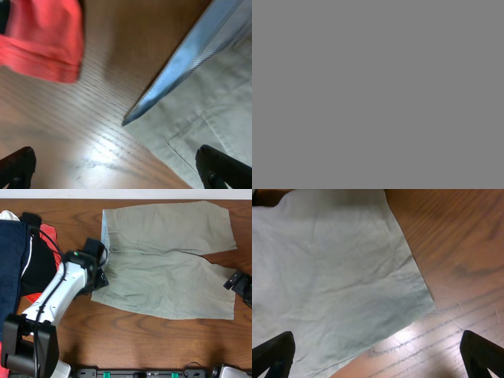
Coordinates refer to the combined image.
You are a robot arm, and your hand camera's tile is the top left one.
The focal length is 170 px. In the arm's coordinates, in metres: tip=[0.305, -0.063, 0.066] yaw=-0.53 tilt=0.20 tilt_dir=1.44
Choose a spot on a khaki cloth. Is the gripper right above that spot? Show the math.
Khaki cloth: at (231, 105)
Spot straight below the gripper: (121, 106)
Gap right in the picture ≈ 0.103 m
Gap up in the picture ≈ 0.007 m
Picture right, in the arm's axes = (cos(yaw), sin(yaw)) = (cos(-0.53), sin(-0.53)) = (0.863, -0.506)
Picture up, in the arm's axes = (-sin(yaw), cos(yaw)) = (0.506, 0.863)
Move = gap right × picture right + gap up × picture up = 0.103 × (0.863, -0.506) + 0.007 × (0.506, 0.863) = (0.092, -0.046) m
Goal = tip + move = (0.305, -0.063) + (0.092, -0.046) = (0.397, -0.109) m
Length of the move = √(0.092² + (-0.046)²) = 0.103 m
Lined up (within 0.02 m)? 0.103 ≥ 0.02, so no
